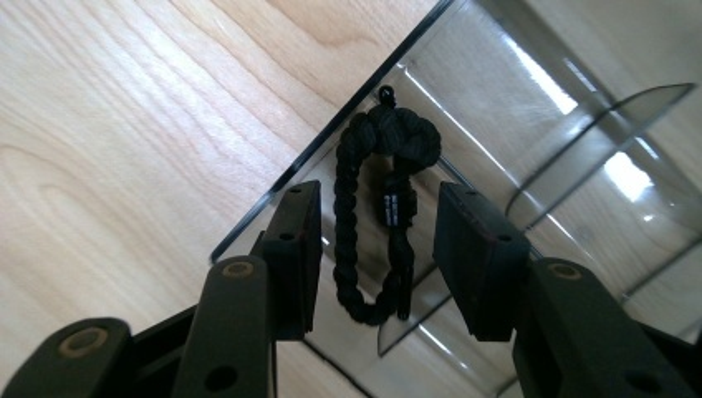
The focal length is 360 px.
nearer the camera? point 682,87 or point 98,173 point 682,87
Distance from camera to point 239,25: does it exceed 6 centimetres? yes
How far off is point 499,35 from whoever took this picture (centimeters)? 11.8 centimetres
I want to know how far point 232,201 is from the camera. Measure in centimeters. 13.8 centimetres
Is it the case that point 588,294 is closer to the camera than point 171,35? yes
